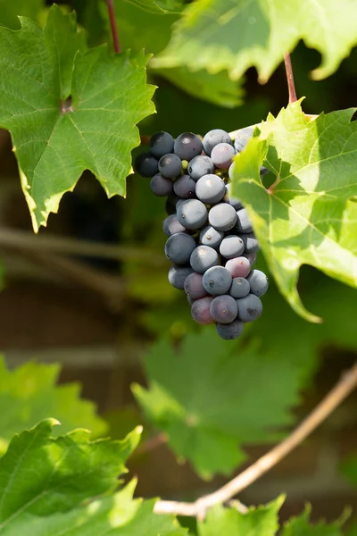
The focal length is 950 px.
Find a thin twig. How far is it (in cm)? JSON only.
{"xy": [290, 79], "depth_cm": 51.7}
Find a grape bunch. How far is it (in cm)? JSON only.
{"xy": [207, 226], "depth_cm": 50.8}
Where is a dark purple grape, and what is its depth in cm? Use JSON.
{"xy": [179, 247], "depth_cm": 50.4}
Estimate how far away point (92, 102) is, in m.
0.547
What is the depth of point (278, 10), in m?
0.467
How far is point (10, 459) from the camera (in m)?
0.576
